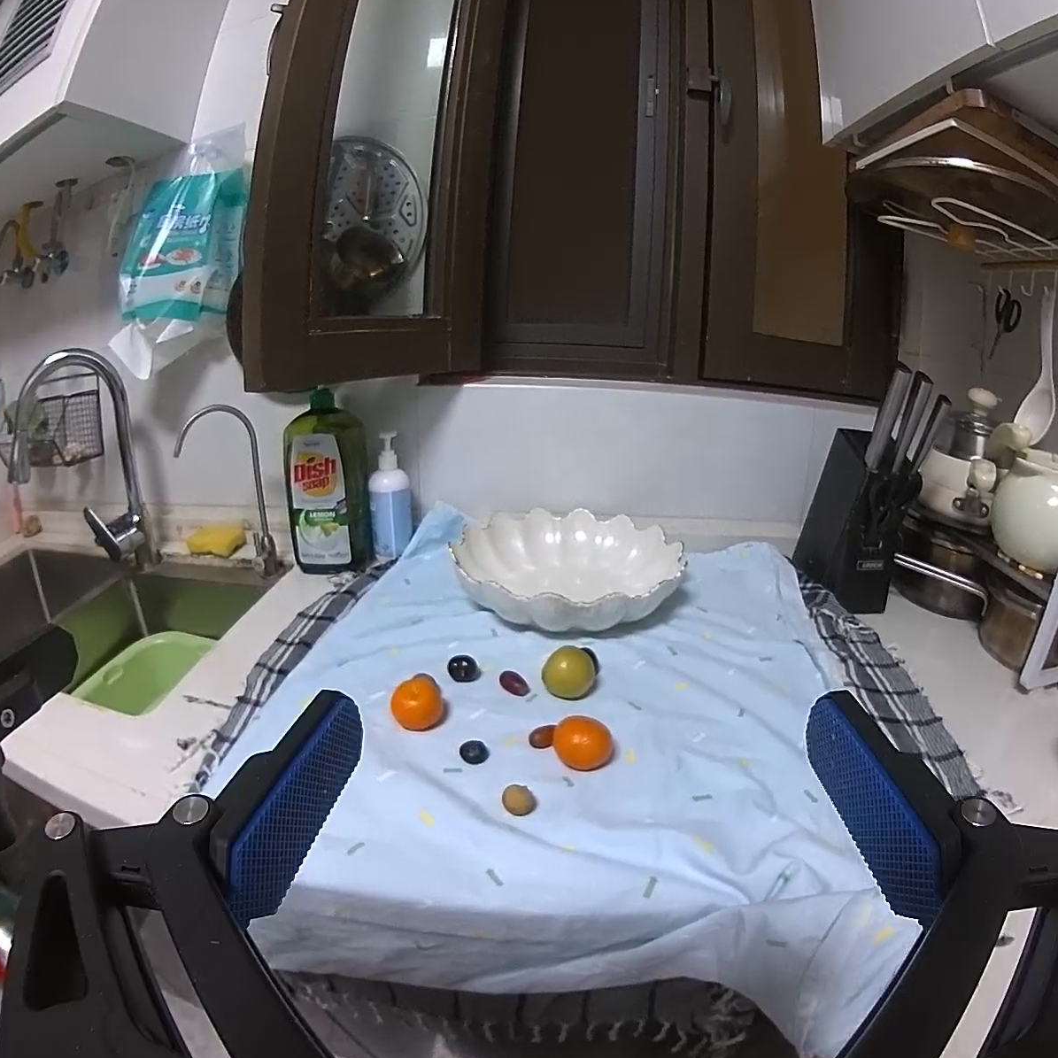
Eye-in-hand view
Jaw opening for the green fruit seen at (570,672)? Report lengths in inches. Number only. 2.0
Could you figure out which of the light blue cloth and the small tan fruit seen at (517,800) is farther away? small tan fruit
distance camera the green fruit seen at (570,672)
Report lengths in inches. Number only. 18.5
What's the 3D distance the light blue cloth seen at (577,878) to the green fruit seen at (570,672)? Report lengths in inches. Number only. 7.9
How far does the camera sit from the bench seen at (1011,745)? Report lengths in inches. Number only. 15.2
